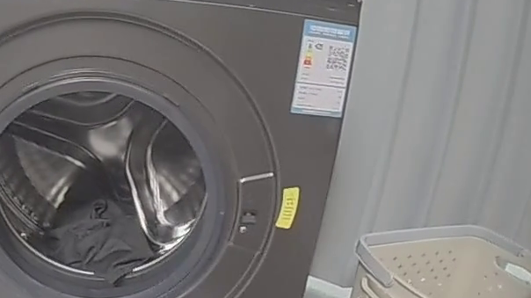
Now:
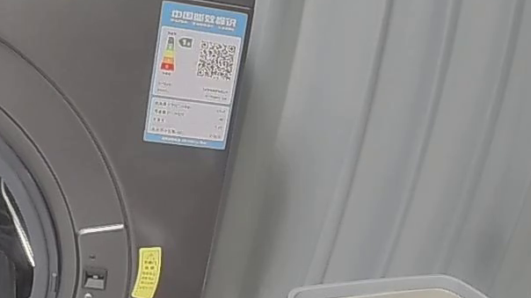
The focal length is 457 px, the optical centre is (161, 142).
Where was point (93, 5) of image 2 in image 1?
[260, 22]
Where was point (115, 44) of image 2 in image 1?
[274, 48]
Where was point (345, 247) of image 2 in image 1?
[386, 213]
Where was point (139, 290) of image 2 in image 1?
[281, 221]
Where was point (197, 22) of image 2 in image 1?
[326, 33]
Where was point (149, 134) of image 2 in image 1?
[295, 108]
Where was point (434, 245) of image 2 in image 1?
[461, 209]
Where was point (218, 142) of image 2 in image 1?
[337, 113]
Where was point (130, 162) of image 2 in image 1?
[281, 127]
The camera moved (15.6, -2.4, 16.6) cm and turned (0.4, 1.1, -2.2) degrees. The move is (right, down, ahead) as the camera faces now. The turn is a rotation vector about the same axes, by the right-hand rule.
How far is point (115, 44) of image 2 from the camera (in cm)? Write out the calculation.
Same point in image 1: (274, 48)
Lens distortion: small
Without the rotation = (274, 48) rotated by (-0.4, -1.1, 2.2) degrees = (268, 56)
Disparity in x = 268 − 115 = 153 px
Pixels from centre = 268 − 161 = 107 px
Depth = (focal length × move right − pixels from centre × move ahead) / disparity = (457 × 15.6 − 107 × 16.6) / 153 = (7129.2 − 1776.2) / 153 = 5353 / 153 = 35.0 cm
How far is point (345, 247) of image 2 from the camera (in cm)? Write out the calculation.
Same point in image 1: (386, 213)
Lens distortion: too large to triangulate
Estimated depth ≈ 106.3 cm
